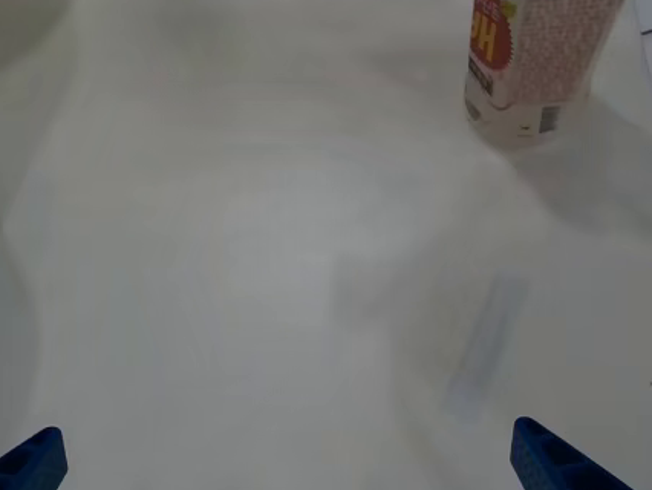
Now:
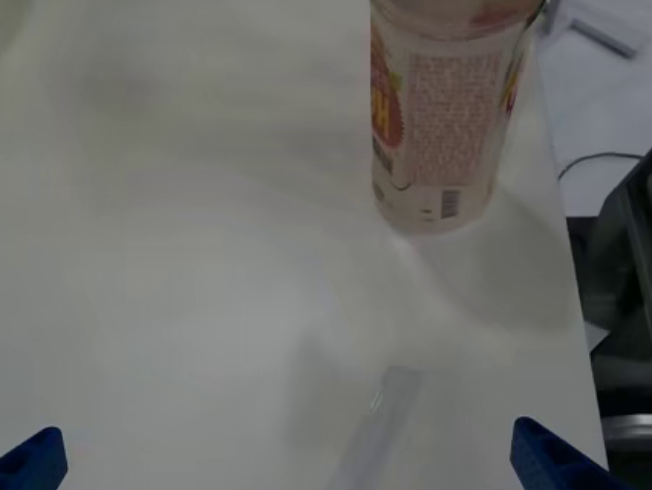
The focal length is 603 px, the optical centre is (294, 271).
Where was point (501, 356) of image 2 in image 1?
[601, 261]
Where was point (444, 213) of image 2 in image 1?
[542, 128]
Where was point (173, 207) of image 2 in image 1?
[271, 140]
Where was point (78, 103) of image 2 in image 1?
[162, 42]
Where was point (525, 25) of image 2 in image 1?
out of view
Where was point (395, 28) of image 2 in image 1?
out of view
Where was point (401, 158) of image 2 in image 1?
[505, 80]
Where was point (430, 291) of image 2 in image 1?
[529, 204]
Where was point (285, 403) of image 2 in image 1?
[399, 317]
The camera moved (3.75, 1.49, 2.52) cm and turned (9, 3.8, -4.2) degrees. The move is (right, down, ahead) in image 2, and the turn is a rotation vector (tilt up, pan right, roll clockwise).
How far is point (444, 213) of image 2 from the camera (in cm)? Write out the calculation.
In image 1: (542, 128)
Lens distortion: small
Without the rotation = (542, 128) rotated by (-9, -3.8, 4.2) degrees = (498, 244)
Shift in x = 498 - 444 = 54 px
Pixels from centre = 498 - 294 = 204 px
Depth = (focal length * move right - pixels from centre * move ahead) / shift = (603 * 3.75 - 204 * 2.52) / 54 = (2261.25 - 514.08) / 54 = 1747.17 / 54 = 32.4 cm
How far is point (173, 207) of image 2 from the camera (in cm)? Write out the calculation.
In image 1: (271, 140)
Lens distortion: small
Without the rotation = (271, 140) rotated by (-9, -3.8, 4.2) degrees = (238, 234)
Shift in x = 238 - 173 = 65 px
Pixels from centre = 238 - 294 = -56 px
Depth = (focal length * move right - pixels from centre * move ahead) / shift = (603 * 3.75 - (-56) * 2.52) / 65 = (2261.25 - (-141.12)) / 65 = 2402.37 / 65 = 37.0 cm
